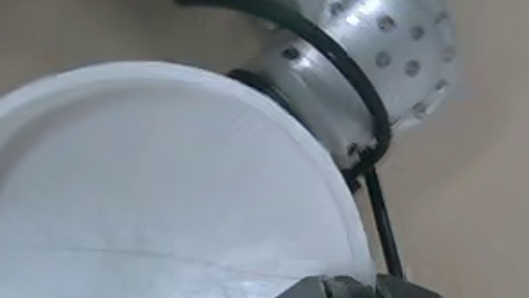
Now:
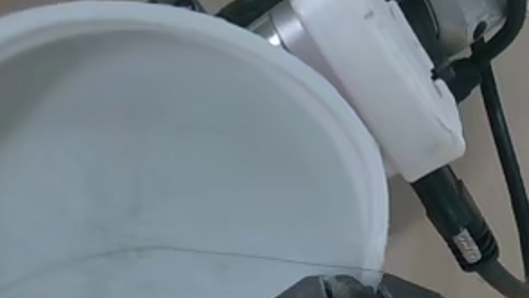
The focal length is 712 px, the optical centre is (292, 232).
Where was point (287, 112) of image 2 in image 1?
moved
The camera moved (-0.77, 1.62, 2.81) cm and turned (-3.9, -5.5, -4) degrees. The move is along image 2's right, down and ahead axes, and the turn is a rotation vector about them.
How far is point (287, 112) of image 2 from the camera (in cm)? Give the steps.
Same point in image 1: it moved, so can't triangulate
Depth ~ 10.0 cm
